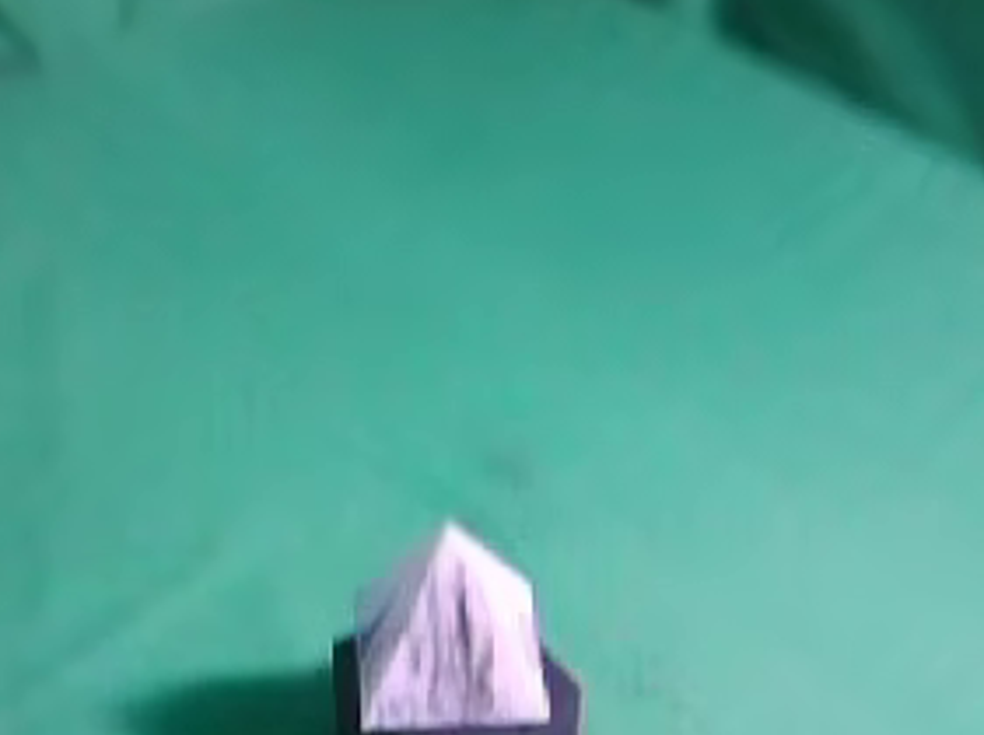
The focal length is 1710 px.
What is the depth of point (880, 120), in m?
0.854
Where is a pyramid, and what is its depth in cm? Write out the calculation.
Position in the image: (442, 631)
Edge pixels: (447, 526), (455, 726)
Apparent span = √((455 − 447)² + (726 − 526)²) = 200 px
Physical span ≈ 6.3 cm
Distance = focal length × physical span ÷ apparent span = 1710 × 6.3 ÷ 200 = 53.9 cm
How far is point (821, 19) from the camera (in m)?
0.876
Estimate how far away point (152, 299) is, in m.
0.795
